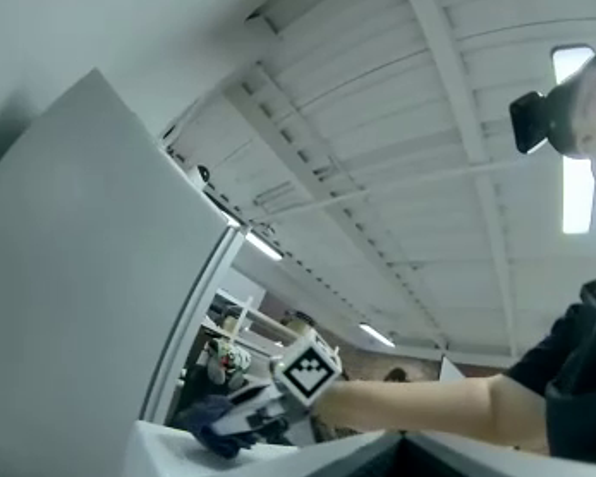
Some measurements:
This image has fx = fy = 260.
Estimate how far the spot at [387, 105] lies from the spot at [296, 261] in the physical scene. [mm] around 2764 millimetres
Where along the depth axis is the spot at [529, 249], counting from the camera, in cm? around 178.1 centimetres
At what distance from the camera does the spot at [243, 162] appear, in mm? around 2761 millimetres
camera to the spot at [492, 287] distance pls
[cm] around 243.4 centimetres
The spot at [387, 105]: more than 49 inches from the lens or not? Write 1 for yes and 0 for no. 1
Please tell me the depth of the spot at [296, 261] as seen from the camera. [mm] around 4033 millimetres
